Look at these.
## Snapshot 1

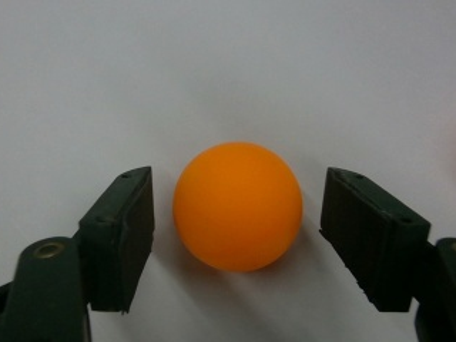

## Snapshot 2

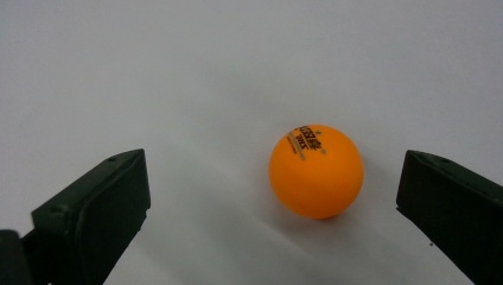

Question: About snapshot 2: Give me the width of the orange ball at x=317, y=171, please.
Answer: It measures about 0.038 m.

